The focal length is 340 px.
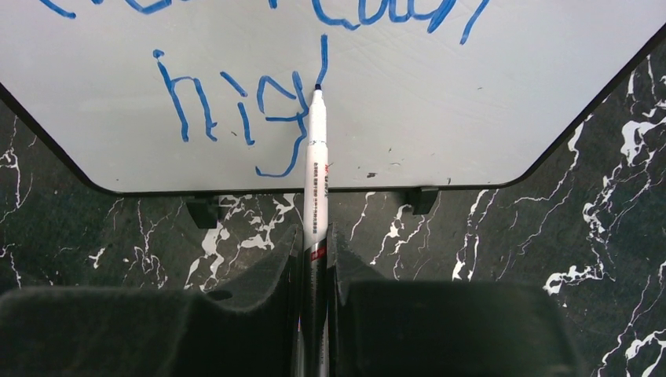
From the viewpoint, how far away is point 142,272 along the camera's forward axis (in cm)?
25.1

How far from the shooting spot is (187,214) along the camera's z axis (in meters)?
0.25

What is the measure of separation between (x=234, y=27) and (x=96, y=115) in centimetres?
8.8

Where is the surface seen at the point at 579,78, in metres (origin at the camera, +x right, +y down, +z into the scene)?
(0.122, -0.057, 0.167)

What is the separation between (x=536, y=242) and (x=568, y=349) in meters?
0.31

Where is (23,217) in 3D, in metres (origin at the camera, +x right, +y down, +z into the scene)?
(-0.220, 0.018, 0.238)

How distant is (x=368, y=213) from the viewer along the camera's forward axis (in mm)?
272

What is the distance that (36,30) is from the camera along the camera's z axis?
0.13 meters

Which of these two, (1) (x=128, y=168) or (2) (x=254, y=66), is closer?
(2) (x=254, y=66)

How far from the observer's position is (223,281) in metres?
0.26

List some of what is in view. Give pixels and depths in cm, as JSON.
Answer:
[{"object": "marker", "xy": [316, 157], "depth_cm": 15.1}]

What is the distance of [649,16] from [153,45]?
8.15 inches

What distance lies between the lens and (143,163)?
7.89 inches

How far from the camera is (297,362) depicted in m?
0.11

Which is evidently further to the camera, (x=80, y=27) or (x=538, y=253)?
(x=538, y=253)

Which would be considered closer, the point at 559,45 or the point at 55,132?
the point at 559,45

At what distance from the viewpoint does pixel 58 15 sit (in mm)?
125

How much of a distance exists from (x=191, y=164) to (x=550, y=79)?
0.660ft
